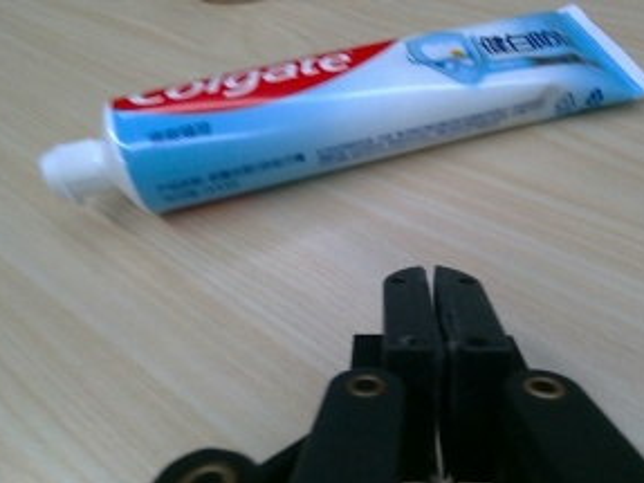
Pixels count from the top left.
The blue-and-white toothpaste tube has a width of 3.7 centimeters.
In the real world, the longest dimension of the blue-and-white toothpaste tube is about 20.3 centimeters.
